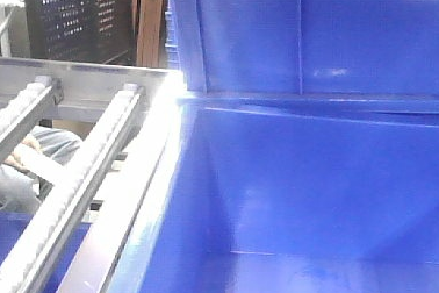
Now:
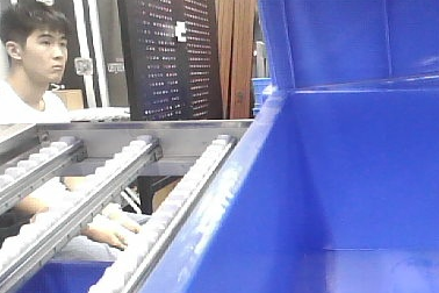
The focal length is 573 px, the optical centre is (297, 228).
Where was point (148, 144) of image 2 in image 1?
[47, 88]
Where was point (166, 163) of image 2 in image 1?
[67, 107]
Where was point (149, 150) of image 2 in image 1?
[48, 94]
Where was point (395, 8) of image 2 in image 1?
[310, 30]
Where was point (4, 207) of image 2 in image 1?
out of view
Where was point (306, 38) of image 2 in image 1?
[220, 47]
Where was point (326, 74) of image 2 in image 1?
[239, 84]
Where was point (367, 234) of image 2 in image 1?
[269, 241]
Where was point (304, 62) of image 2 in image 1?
[218, 69]
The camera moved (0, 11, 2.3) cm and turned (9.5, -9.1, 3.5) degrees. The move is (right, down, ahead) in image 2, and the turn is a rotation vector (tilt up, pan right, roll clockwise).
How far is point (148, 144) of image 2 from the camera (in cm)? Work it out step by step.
Same point in image 1: (47, 88)
Lens distortion: small
With the camera's turn undone = (47, 88) rotated by (-9.5, 9.1, -3.5) degrees = (149, 202)
Parallax in y = 202 - 144 = 58 px
Pixels from centre = 202 - 228 = -26 px
Depth = (focal length * move down - pixels from centre * move ahead) / parallax = (573 * 11 - (-26) * 2.3) / 58 = (6303 - (-59.8)) / 58 = 6362.8 / 58 = 109.7 cm
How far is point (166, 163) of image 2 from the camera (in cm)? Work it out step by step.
Same point in image 1: (67, 107)
Lens distortion: small
With the camera's turn undone = (67, 107) rotated by (-9.5, 9.1, -3.5) degrees = (167, 218)
Parallax in y = 218 - 163 = 55 px
Pixels from centre = 218 - 228 = -10 px
Depth = (focal length * move down - pixels from centre * move ahead) / parallax = (573 * 11 - (-10) * 2.3) / 55 = (6303 - (-23)) / 55 = 6326 / 55 = 115.0 cm
